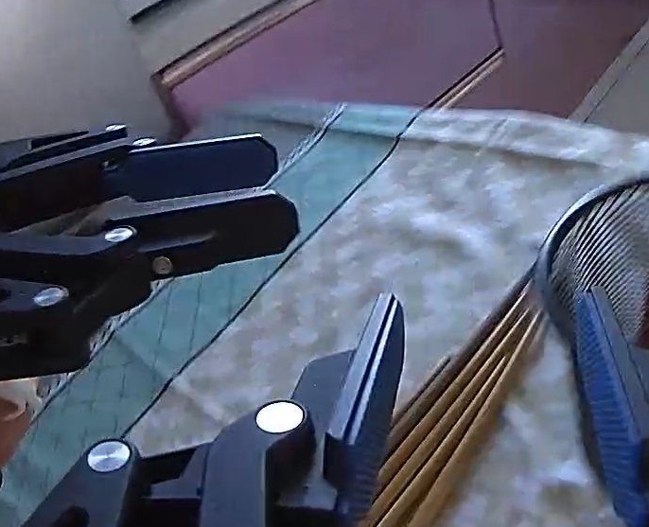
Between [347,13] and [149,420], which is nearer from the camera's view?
[149,420]

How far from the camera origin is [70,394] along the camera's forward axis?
37.2 centimetres

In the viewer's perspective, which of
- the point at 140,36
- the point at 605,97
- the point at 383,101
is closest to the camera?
the point at 140,36

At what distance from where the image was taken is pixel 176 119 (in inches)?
29.34

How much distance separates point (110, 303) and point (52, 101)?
50.8 centimetres

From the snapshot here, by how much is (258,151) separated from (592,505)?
179 mm

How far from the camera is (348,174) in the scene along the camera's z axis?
0.433m

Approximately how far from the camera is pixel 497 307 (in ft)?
0.939

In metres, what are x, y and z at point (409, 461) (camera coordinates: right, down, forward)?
(0.032, 0.086, 0.241)

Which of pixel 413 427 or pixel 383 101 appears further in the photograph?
pixel 383 101

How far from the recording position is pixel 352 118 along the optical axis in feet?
1.607

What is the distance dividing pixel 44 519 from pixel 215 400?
252 mm

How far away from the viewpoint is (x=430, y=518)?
220 mm

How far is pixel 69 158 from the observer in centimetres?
19.1

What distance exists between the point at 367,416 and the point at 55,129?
0.581 meters

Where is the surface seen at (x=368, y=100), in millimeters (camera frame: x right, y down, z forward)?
(71, -276, 964)

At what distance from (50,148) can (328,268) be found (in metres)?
0.200

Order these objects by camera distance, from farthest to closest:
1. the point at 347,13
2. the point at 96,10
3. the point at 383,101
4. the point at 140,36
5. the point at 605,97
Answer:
the point at 605,97 → the point at 383,101 → the point at 347,13 → the point at 140,36 → the point at 96,10

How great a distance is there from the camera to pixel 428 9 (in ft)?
3.266

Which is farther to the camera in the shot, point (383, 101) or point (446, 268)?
point (383, 101)

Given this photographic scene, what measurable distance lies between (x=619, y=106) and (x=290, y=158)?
1456mm

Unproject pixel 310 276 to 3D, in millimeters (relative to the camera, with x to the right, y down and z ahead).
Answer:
(-9, 8, 364)

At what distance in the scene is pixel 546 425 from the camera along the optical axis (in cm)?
22.8
